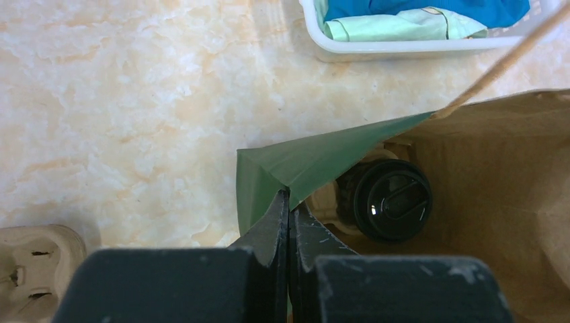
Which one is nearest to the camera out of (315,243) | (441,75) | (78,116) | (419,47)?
(315,243)

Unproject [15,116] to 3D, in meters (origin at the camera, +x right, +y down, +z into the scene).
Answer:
(-0.352, -0.058, 0.370)

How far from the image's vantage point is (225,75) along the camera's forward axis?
1.365 ft

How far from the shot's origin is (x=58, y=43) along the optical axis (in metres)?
0.391

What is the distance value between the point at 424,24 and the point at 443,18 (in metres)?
0.031

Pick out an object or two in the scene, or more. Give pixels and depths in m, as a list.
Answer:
- white basket (403, 48): 0.343 m

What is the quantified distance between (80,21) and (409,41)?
1.443 feet

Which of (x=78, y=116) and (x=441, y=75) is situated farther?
(x=441, y=75)

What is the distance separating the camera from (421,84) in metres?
0.458

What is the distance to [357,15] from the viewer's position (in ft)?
1.228

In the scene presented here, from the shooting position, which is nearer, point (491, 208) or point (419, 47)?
point (491, 208)

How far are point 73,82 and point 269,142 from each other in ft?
0.903

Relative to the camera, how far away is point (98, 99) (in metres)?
0.387

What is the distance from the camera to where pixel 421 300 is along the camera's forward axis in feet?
0.098

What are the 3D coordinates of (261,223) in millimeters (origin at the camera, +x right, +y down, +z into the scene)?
(-10, 21, 101)

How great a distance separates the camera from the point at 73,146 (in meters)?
0.374

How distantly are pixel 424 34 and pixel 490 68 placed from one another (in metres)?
0.215

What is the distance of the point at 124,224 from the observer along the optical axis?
36.9 cm
